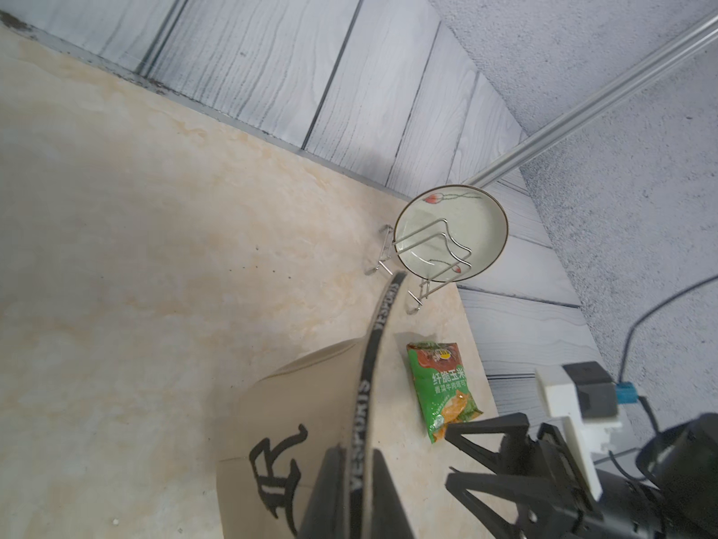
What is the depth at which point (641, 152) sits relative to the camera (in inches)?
23.19

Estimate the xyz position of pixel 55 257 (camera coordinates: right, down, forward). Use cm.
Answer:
(-23.8, -0.8, 22.4)

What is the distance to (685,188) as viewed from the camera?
550 mm

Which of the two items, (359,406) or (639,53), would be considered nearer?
(359,406)

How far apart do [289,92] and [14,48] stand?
0.868 ft

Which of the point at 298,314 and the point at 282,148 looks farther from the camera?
the point at 282,148

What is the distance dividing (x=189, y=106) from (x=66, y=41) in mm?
113

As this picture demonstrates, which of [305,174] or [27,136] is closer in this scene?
[27,136]

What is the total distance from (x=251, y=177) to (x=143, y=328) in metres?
0.227

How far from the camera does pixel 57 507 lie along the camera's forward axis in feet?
0.579

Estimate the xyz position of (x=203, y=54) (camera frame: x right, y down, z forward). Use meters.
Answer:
(-0.175, -0.225, 0.342)

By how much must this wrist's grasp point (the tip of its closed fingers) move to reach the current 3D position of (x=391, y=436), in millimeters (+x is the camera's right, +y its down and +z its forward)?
(49, 162, 317)

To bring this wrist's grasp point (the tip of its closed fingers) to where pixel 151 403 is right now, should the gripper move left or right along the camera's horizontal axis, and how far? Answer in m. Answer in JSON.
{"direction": "left", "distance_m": 0.165}

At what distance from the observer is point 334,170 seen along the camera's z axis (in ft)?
1.814

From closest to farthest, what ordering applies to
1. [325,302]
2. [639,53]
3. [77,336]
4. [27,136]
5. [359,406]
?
[359,406] < [77,336] < [27,136] < [325,302] < [639,53]

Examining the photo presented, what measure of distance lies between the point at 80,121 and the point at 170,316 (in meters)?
0.191

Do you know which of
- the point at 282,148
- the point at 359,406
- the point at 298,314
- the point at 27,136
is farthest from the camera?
the point at 282,148

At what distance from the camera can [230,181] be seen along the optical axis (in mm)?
376

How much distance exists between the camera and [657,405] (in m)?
0.548

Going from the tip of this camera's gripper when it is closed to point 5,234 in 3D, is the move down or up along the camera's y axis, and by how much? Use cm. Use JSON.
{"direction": "up", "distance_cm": 7.9}

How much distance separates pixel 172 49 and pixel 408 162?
1.373 feet

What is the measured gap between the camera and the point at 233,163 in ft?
1.278

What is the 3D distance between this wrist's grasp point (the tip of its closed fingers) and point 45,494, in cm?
22.7

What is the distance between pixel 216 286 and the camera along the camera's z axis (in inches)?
12.20

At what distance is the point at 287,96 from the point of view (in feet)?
1.381

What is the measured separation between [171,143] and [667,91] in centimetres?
79.7

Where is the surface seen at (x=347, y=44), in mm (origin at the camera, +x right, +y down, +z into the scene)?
(-16, -265, 397)
